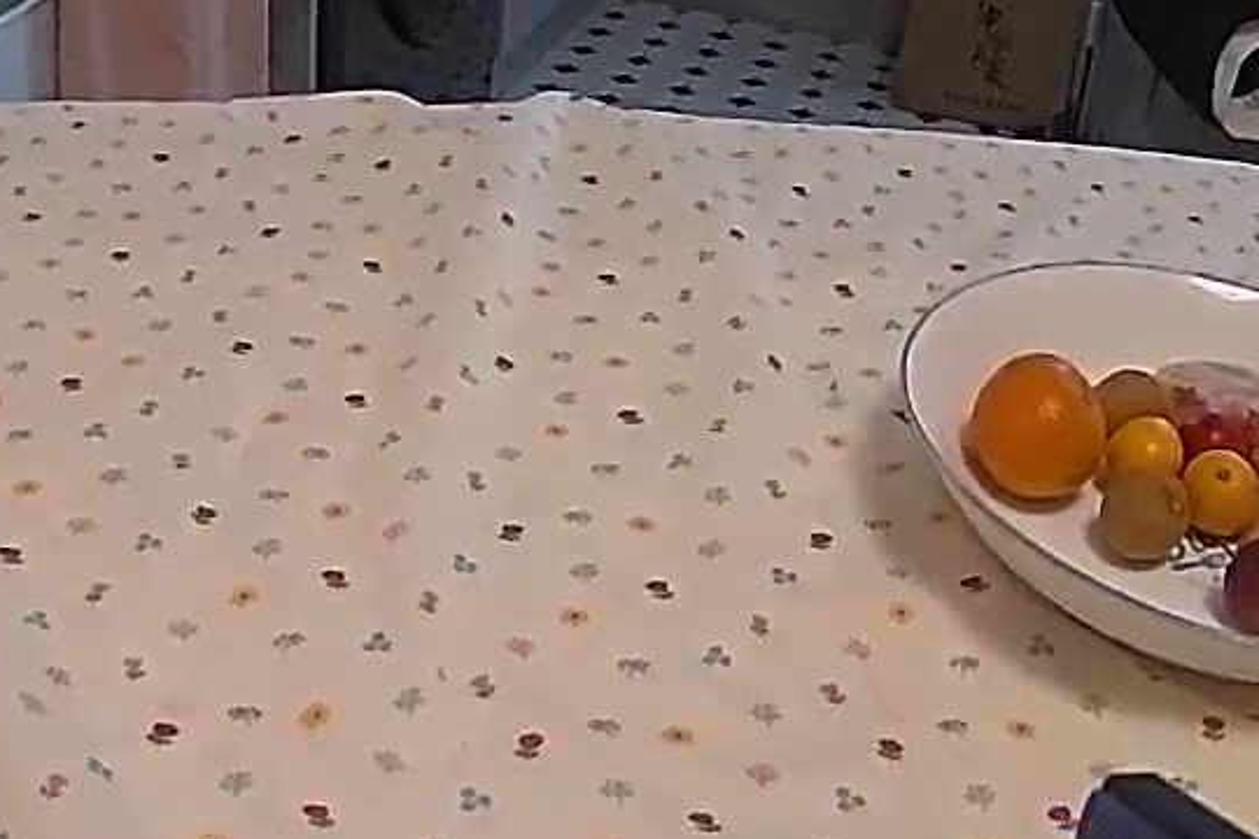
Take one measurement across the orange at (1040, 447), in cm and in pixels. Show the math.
Real size: about 4.2 cm
Edge pixels: (1001, 367), (1065, 496)
Apparent size = sqrt((1065 - 1001)^2 + (496 - 367)^2) = 144 px
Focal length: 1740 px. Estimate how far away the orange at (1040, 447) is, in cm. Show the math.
Distance from the camera = focal length * real size / apparent size = 1740 * 4.2 / 144 = 50.8 cm
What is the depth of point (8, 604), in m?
0.43
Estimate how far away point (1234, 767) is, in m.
0.41
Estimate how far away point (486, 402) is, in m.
0.53
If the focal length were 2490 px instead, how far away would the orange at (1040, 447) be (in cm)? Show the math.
Distance from the camera = focal length * real size / apparent size = 2490 * 4.2 / 144 = 72.6 cm
